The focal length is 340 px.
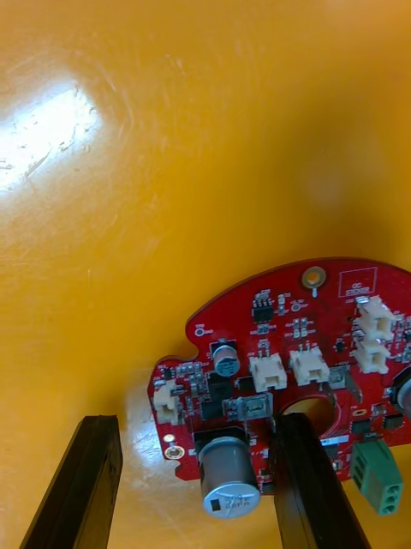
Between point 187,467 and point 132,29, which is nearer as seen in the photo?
point 132,29

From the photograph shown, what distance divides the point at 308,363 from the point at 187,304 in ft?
0.119

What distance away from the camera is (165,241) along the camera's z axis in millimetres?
93

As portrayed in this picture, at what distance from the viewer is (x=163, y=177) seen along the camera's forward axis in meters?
0.088

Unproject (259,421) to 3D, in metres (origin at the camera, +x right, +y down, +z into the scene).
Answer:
(0.019, 0.047, 0.100)

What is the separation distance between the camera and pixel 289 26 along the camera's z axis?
0.266ft

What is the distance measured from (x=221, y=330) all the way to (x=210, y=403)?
0.024 m

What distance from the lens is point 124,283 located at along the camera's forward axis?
95mm

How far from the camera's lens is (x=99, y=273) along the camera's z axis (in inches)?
3.69

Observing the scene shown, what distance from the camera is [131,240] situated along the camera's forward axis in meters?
0.092

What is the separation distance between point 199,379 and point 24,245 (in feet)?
0.195

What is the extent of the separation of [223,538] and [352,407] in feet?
0.238

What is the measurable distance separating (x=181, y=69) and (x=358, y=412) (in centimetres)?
11.0

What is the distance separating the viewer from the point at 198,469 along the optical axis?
107mm

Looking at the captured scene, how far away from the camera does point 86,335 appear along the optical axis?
9.9cm

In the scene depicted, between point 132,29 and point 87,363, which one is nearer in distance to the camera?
point 132,29

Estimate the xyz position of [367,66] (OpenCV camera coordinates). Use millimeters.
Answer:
(43, -51, 85)

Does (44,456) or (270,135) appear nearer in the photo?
(270,135)

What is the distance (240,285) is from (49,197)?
2.14 inches

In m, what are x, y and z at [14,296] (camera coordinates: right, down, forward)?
(-0.051, 0.008, 0.094)

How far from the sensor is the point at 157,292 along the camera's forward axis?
97 mm
